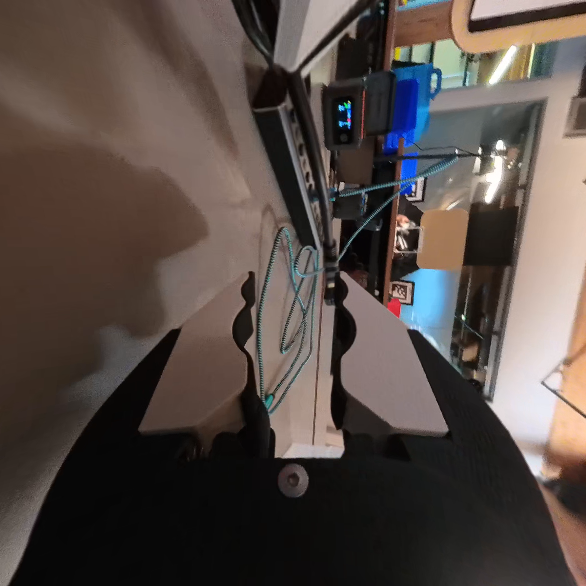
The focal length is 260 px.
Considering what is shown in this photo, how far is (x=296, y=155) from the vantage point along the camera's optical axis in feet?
0.672

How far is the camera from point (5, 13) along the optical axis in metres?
0.065

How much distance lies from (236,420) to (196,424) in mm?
11

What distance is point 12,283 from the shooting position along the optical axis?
7.0 cm

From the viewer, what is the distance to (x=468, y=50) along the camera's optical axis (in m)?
0.352

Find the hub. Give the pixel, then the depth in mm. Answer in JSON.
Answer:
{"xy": [287, 166], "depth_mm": 213}

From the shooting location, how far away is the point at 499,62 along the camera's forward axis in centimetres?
323.4

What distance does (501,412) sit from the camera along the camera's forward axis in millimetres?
3470

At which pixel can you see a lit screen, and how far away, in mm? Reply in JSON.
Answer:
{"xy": [343, 118], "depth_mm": 354}

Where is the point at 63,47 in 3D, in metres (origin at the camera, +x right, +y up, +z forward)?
(-0.065, 0.070, 0.077)

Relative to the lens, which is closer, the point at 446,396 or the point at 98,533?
the point at 98,533

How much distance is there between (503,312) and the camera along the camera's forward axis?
11.066 feet

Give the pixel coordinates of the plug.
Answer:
(330, 282)

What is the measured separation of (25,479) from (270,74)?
0.243m

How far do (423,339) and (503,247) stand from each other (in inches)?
62.74

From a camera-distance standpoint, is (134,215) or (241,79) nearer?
(134,215)

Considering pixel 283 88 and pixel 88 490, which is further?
pixel 283 88

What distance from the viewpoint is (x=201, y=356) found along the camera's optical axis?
83mm

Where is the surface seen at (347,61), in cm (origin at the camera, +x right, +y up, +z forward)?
(10.2, 42.9, 49.8)

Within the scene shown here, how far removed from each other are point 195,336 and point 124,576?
0.195 ft
